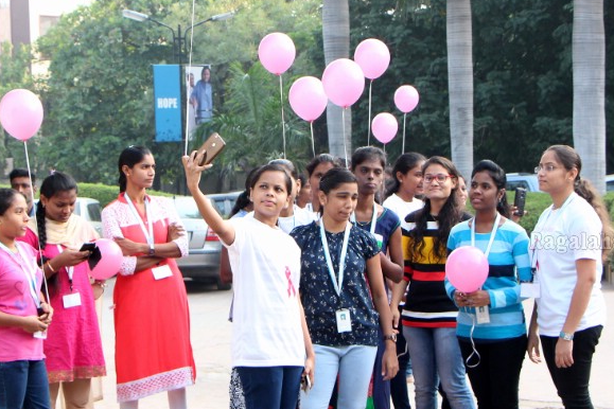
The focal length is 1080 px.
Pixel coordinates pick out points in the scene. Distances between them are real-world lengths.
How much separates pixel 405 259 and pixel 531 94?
2251 centimetres

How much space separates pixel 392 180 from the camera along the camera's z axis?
6938 mm

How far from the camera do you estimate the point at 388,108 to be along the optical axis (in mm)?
29466

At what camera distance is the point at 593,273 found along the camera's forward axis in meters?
5.14

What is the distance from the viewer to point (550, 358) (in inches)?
209

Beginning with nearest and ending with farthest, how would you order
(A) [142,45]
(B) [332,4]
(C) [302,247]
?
(C) [302,247], (B) [332,4], (A) [142,45]

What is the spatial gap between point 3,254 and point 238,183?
1461 inches

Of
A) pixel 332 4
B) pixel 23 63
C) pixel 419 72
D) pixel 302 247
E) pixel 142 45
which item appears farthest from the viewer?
pixel 23 63

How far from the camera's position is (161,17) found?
43355 millimetres

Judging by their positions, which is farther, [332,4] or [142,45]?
[142,45]

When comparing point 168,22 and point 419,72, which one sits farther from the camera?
point 168,22

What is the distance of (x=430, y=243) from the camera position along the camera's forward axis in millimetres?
5960

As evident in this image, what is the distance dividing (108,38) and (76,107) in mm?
2985

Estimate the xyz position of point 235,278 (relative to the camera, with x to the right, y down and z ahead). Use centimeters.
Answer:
(-32, 33, 486)

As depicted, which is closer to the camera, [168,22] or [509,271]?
[509,271]

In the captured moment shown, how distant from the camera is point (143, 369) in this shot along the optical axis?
5942 millimetres

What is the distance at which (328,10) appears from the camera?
65.9ft

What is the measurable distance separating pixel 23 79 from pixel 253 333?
4898 centimetres

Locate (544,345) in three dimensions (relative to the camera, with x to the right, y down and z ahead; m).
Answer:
(1.17, 0.70, 5.35)

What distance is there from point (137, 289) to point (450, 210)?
1791mm

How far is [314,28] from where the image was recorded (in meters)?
40.5

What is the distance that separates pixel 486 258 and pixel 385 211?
25.4 inches

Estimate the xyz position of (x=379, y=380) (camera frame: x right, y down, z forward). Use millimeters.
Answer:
(362, 888, 5431)
